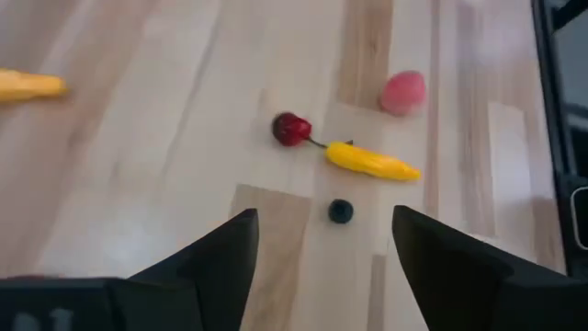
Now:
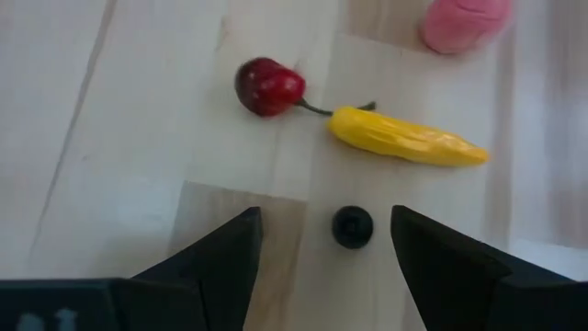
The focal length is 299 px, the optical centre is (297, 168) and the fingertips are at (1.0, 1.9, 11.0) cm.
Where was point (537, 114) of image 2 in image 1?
[453, 151]
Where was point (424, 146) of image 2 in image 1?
[381, 166]
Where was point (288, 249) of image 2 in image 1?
[300, 225]
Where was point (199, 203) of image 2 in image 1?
[246, 197]
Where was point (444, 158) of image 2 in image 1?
[394, 175]
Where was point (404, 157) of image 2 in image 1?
[370, 174]
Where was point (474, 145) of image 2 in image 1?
[412, 167]
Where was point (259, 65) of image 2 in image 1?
[286, 117]
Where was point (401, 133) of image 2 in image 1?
[368, 158]
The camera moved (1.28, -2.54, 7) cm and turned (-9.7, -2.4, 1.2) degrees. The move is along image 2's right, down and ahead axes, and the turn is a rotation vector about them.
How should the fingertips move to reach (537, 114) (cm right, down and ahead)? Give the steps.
In image 1: (453, 151)
Lens distortion: small
With the camera's turn undone = (453, 151) rotated by (9.7, 2.4, -1.2) degrees = (473, 95)
Parallax in x = 473 - 537 = -64 px
Pixels from centre = 473 - 297 = 176 px
Depth = (focal length * move right - pixels from centre * move ahead) / parallax = (299 * 1.28 - 176 * 7) / (-64) = (382.72 - 1232) / (-64) = -849.28 / (-64) = 13.3 cm
Right of the camera: about 10.9 cm
Down from the camera: about -2.4 cm
Offset = (right, down, depth) - fingertips = (10.9, -2.4, 13.3) - (1.0, 1.9, 11.0) = (9.9, -4.3, 2.3) cm
Is that point where the fingertips would close? no
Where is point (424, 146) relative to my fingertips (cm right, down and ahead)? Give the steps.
In image 1: (381, 166)
Lens distortion: small
With the camera's turn undone = (381, 166) rotated by (9.7, 2.4, -1.2) degrees = (396, 113)
Parallax in y = 113 - 146 = -33 px
Pixels from centre = 113 - 168 = -55 px
Depth = (focal length * move down - pixels from centre * move ahead) / parallax = (299 * (-2.54) - (-55) * 7) / (-33) = (-759.46 - (-385)) / (-33) = -374.46 / (-33) = 11.3 cm
Right of the camera = (x - centre x) * depth / focal length = (424 - 297) * 11.3 / 299 = 4.8 cm
Down from the camera = (y - centre y) * depth / focal length = (146 - 168) * 11.3 / 299 = -0.8 cm
Offset = (right, down, depth) - fingertips = (4.8, -0.8, 11.3) - (1.0, 1.9, 11.0) = (3.8, -2.7, 0.3) cm
Is that point where the fingertips would close? no
